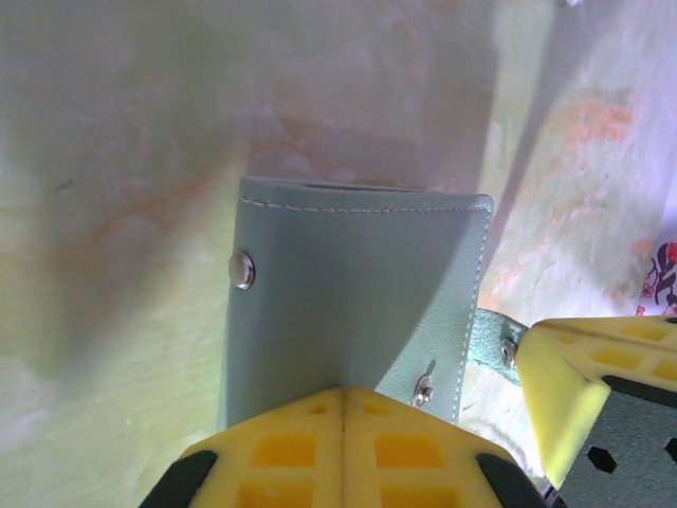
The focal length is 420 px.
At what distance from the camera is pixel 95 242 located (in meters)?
0.063

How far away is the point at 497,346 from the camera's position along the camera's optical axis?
0.455ft

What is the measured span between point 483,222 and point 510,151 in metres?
0.064

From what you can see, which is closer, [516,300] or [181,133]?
[181,133]

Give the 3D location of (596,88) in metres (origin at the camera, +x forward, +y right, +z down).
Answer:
(0.218, 0.136, -0.088)

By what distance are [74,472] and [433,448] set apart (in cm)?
6.0

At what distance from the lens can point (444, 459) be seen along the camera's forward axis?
63 mm

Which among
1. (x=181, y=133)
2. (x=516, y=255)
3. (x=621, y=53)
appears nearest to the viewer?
(x=181, y=133)

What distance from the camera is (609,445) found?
0.092 m

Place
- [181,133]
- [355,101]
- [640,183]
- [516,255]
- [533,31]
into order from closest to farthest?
[181,133] < [355,101] < [533,31] < [516,255] < [640,183]

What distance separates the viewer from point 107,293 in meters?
0.066

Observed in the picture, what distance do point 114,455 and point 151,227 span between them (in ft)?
0.136

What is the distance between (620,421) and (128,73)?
115mm

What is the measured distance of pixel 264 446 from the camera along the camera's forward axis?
7.0cm

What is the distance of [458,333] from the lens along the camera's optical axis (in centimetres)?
11.5

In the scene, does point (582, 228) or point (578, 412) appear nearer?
point (578, 412)

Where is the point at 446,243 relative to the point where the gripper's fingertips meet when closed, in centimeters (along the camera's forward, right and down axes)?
(0.6, 2.5, -3.2)

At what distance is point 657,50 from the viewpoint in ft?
0.967

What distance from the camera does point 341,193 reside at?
7.7cm

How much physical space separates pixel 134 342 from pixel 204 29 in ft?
0.176

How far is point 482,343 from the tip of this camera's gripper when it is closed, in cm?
6.7

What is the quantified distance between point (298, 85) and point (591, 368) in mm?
93

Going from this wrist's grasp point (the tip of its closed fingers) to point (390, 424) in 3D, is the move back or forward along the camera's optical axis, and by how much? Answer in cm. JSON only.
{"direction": "back", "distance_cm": 2.2}

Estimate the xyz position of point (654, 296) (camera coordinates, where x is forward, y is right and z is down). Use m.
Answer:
(0.577, 0.443, 0.061)

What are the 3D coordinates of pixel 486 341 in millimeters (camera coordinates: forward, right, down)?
(141, 50, 30)

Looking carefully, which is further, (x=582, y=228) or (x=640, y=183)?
(x=640, y=183)

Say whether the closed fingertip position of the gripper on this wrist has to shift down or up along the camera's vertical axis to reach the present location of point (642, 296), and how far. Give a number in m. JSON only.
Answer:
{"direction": "down", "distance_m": 0.032}
